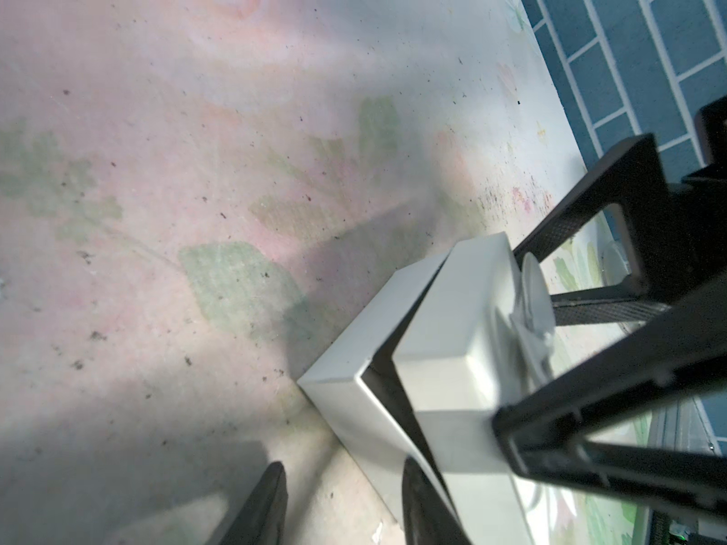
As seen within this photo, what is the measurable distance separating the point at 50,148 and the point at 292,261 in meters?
0.07

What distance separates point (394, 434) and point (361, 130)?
13.0 centimetres

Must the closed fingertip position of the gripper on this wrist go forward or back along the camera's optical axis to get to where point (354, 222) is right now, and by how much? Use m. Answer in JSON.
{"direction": "forward", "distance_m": 0.046}

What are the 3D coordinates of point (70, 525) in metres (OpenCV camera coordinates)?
(-0.065, 0.053, 0.060)

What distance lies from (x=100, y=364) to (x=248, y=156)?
78 mm

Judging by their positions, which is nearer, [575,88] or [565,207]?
[565,207]

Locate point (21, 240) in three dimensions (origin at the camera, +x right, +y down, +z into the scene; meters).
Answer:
(-0.082, -0.007, 0.068)

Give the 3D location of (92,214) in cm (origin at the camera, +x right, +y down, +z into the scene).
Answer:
(-7.3, -1.5, 7.9)

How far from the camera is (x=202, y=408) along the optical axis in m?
0.08

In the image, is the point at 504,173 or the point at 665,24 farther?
the point at 665,24

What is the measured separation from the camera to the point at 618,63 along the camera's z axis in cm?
42.6

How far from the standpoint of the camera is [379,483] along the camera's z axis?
10.6cm

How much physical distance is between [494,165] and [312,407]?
0.22 m

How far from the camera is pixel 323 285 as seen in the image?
0.389 ft

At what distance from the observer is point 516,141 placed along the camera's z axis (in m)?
0.29

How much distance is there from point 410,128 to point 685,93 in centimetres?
42.2

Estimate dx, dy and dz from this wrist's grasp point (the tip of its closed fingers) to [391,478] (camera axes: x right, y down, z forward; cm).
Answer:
(1.6, 0.9, 0.8)

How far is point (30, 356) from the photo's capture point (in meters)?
0.06

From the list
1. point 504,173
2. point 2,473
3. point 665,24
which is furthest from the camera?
point 665,24

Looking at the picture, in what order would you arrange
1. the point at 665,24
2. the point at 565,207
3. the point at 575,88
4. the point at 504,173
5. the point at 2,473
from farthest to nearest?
the point at 575,88 > the point at 665,24 > the point at 504,173 > the point at 565,207 > the point at 2,473

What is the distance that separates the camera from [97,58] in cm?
8.9

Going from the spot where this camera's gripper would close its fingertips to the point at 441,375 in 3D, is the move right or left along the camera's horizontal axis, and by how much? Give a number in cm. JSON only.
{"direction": "right", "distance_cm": 2.5}

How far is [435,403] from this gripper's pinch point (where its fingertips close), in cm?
3.7

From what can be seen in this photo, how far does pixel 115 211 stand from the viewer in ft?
0.27

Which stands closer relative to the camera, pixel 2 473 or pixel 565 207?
pixel 2 473

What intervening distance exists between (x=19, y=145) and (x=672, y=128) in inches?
23.10

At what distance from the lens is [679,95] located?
0.40 m
